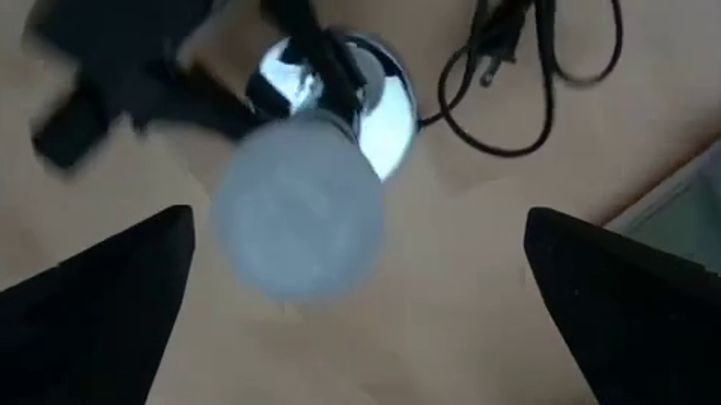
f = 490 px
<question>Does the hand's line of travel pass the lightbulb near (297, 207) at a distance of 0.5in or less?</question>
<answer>No</answer>
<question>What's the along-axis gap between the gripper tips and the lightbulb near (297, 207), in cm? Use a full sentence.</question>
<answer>Only counting the approach direction, the lightbulb near (297, 207) is forward of the fingertip plane by 4.2cm.</answer>
